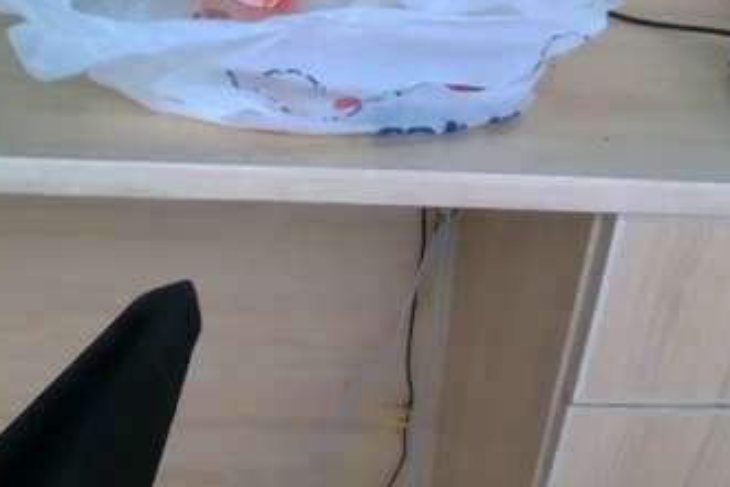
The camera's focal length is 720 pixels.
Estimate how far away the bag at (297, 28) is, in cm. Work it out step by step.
True size ≈ 30.7 cm
Edge pixels: (12, 28), (600, 28)
Apparent size = 600 - 12 = 588 px
Distance from the camera = focal length × true size / apparent size = 720 × 30.7 / 588 = 37.6 cm
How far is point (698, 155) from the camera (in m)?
0.397
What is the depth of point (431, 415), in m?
1.058
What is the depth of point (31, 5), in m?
0.328
